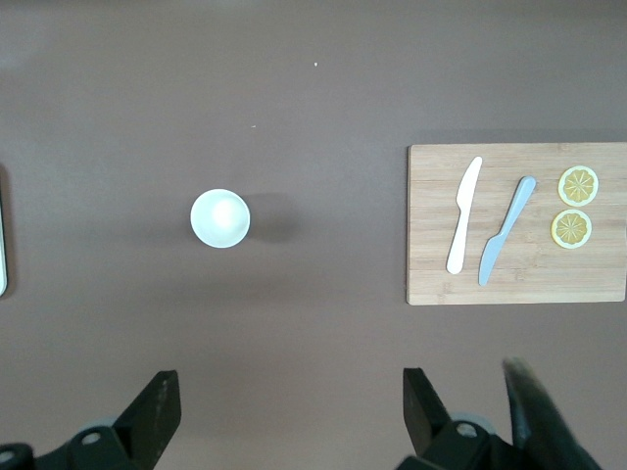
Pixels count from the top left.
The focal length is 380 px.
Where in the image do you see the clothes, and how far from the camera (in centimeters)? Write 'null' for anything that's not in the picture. null
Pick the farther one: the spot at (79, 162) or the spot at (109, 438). spot at (79, 162)
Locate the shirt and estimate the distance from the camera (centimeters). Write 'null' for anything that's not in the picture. null
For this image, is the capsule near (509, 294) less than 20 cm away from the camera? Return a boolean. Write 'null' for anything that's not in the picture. null
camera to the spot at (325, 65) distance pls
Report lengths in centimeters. 54.5
